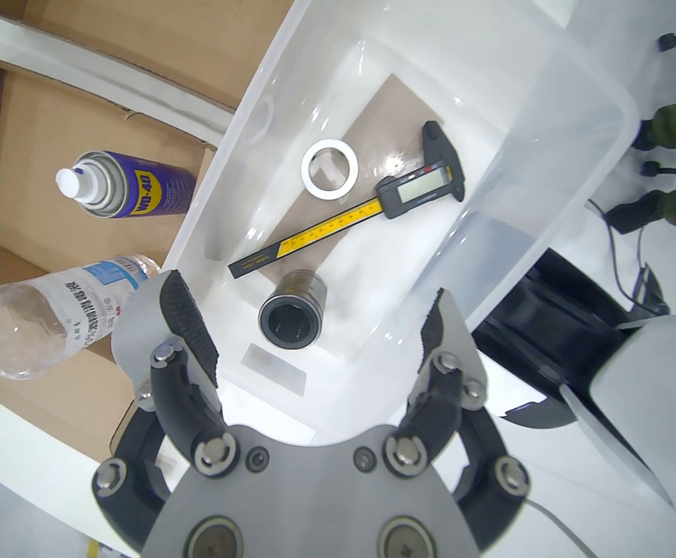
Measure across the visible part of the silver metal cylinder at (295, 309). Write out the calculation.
Physical span ≈ 4.7 cm
Edge pixels: (272, 292), (321, 329)
Span in the image = √((321 - 272)² + (329 - 292)²) = 61 px
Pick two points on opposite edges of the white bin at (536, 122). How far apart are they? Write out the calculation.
Physical span ≈ 19.5 cm
Edge pixels: (249, 86), (503, 296)
Span in the image = √((503 - 249)² + (296 - 86)²) = 330 px
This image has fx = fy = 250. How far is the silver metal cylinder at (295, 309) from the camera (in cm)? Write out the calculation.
Distance = focal length · physical span / span in the image = 250 · 4.7 / 61 = 19.3 cm
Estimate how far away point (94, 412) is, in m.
0.28
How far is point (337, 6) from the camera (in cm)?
16.4
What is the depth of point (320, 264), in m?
0.26
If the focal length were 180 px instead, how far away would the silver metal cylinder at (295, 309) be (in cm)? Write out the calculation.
Distance = focal length · physical span / span in the image = 180 · 4.7 / 61 = 13.9 cm
